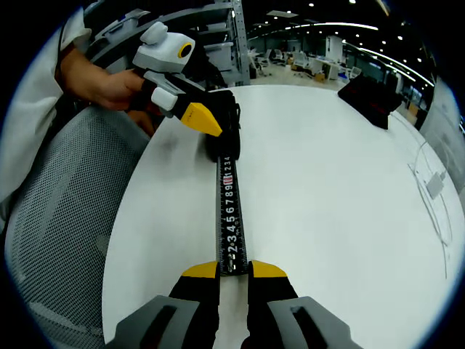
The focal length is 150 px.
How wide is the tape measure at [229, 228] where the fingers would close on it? Around 22 millimetres, I'd say.
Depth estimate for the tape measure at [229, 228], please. Somewhere near 129 millimetres.
